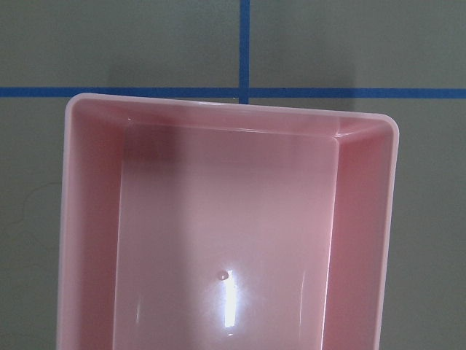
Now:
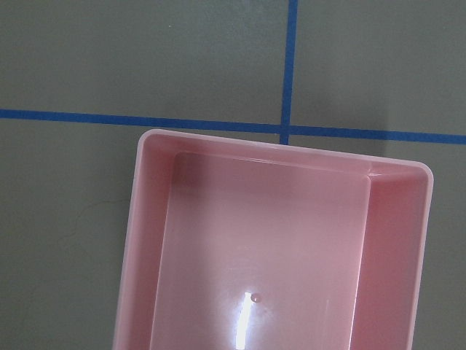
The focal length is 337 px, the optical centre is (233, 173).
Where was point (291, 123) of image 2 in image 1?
[250, 85]
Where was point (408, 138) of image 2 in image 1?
[378, 94]
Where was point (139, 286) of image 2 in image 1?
[88, 272]
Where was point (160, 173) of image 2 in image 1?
[104, 147]
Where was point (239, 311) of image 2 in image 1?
[207, 291]
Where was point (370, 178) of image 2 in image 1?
[338, 140]
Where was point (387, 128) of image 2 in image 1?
[355, 85]
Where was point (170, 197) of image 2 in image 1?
[123, 174]
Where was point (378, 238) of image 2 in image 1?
[347, 204]
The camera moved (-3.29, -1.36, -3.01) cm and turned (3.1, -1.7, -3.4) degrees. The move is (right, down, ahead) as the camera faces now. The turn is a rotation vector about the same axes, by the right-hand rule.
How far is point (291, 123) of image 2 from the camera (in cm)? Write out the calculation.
Same point in image 1: (250, 85)
Lens distortion: small
Without the rotation = (250, 85) rotated by (-3.1, 1.7, 3.4) degrees = (264, 105)
Shift in x = 264 - 291 = -27 px
Pixels from centre = 264 - 233 = 31 px
Depth = (focal length × move right - pixels from centre × move ahead) / shift = (337 × (-3.29) - 31 × (-3.01)) / (-27) = (-1108.73 - (-93.31)) / (-27) = -1015.42 / (-27) = 37.6 cm
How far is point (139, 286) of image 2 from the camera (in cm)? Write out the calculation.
Same point in image 1: (88, 272)
Lens distortion: small
Without the rotation = (88, 272) rotated by (-3.1, 1.7, 3.4) degrees = (91, 282)
Shift in x = 91 - 139 = -48 px
Pixels from centre = 91 - 233 = -142 px
Depth = (focal length × move right - pixels from centre × move ahead) / shift = (337 × (-3.29) - (-142) × (-3.01)) / (-48) = (-1108.73 - 427.42) / (-48) = -1536.15 / (-48) = 32.0 cm
